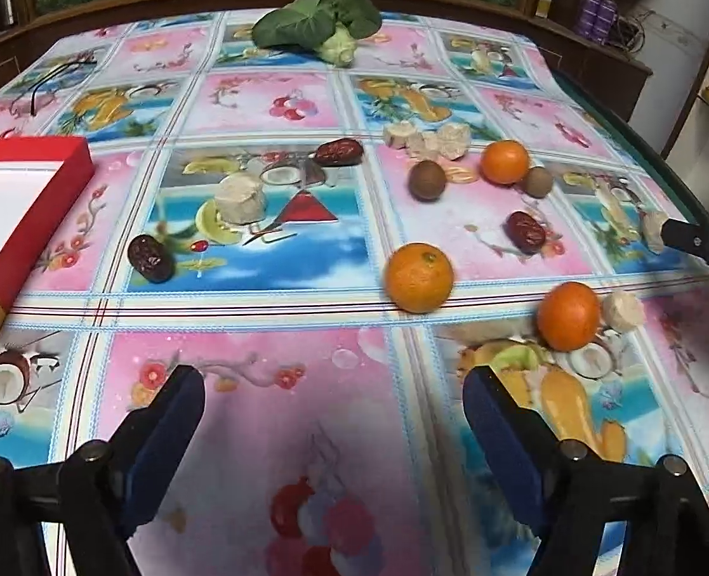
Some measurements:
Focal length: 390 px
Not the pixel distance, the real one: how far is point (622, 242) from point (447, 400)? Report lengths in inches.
7.9
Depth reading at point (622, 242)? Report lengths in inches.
9.5
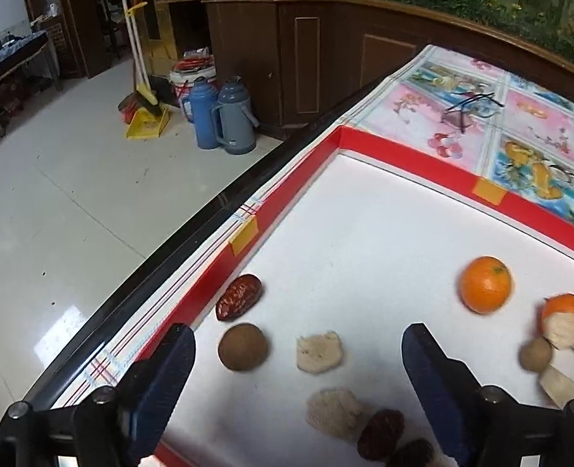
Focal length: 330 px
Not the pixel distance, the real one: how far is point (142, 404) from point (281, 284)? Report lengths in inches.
5.3
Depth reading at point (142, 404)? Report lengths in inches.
2.8
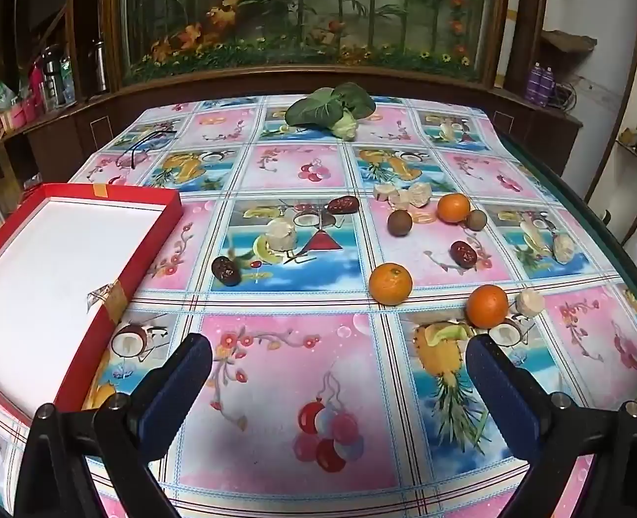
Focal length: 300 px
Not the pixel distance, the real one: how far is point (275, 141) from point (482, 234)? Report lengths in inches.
12.6
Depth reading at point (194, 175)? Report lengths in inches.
14.4
